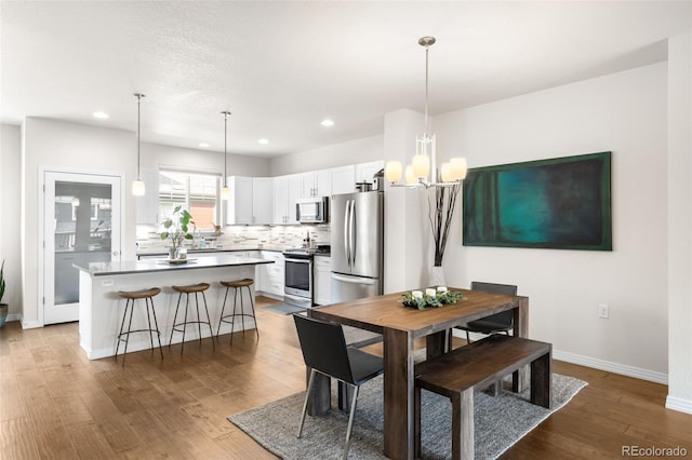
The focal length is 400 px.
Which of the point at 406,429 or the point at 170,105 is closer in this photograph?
the point at 406,429

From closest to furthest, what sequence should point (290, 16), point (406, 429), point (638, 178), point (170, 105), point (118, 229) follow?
point (406, 429), point (290, 16), point (638, 178), point (170, 105), point (118, 229)

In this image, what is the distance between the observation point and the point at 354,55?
3.21 m

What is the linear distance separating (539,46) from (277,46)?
2.02 meters

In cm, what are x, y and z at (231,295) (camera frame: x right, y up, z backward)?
(-146, -84, -507)

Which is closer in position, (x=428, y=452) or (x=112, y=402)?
(x=428, y=452)

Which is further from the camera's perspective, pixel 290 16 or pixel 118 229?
pixel 118 229

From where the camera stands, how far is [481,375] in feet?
7.55

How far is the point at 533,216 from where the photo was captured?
13.4 ft

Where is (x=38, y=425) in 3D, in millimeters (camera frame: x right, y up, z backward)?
(-2057, -1312, -2652)

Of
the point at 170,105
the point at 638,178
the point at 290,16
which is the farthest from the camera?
the point at 170,105

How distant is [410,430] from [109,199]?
529 centimetres

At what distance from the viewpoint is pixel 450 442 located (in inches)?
96.1

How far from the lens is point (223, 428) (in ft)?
8.62

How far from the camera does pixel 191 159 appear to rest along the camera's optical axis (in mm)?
7207

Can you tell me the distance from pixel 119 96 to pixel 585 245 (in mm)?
4957

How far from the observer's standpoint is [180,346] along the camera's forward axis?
4504 millimetres

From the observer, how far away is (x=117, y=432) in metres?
2.57

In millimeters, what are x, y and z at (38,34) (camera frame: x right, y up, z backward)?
(-2222, 1417, -2865)

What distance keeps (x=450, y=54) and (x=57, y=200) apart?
524 centimetres

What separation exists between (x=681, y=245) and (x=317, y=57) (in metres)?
3.11

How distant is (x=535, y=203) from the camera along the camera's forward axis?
13.4 ft

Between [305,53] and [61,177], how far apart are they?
4.12 m
